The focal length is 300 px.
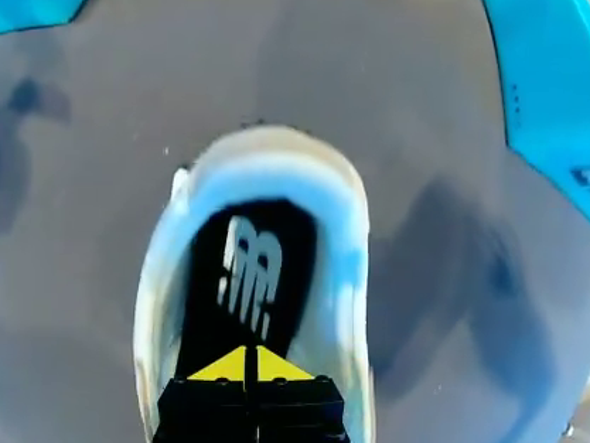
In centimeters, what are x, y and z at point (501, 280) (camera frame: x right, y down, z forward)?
(20.8, 5.4, 24.0)

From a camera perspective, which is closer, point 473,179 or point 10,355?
point 10,355

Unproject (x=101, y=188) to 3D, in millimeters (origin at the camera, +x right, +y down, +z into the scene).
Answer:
(-120, -22, 157)

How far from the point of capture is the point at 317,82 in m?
0.192

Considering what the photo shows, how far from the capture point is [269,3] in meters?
0.185

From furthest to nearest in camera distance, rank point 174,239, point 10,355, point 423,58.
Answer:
point 423,58
point 10,355
point 174,239

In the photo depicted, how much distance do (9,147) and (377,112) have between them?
27.4 centimetres

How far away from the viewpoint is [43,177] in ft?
0.478

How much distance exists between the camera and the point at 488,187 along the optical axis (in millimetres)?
233

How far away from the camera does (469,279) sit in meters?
0.227

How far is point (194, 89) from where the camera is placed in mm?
172

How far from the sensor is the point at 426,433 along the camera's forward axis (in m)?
0.225

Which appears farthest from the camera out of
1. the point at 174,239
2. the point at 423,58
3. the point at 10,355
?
the point at 423,58

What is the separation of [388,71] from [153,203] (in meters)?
0.198

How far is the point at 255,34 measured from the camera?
0.597 ft

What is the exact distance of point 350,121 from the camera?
19.8 cm

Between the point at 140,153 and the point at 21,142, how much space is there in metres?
0.101

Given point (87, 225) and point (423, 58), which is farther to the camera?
point (423, 58)

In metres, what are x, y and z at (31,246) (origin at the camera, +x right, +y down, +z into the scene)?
(-0.177, 0.015, 0.143)

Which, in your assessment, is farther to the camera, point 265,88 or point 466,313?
point 466,313

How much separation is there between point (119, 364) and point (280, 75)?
226 mm

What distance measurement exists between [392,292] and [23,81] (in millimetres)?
327

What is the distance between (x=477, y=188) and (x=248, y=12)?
0.234 metres
